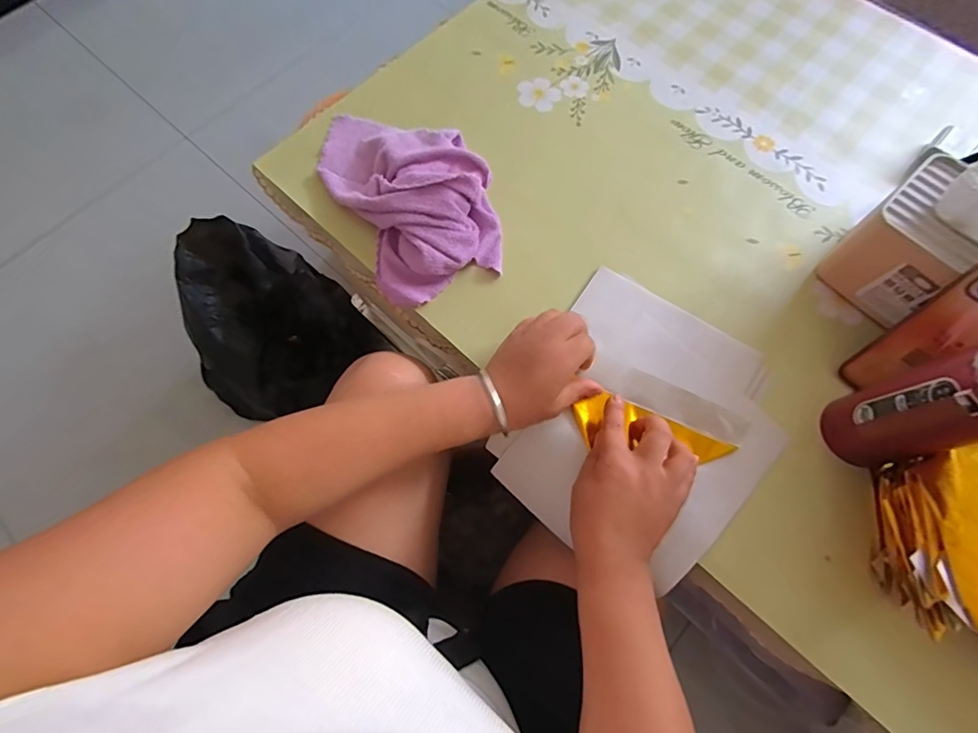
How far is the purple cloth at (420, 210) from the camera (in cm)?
53.5
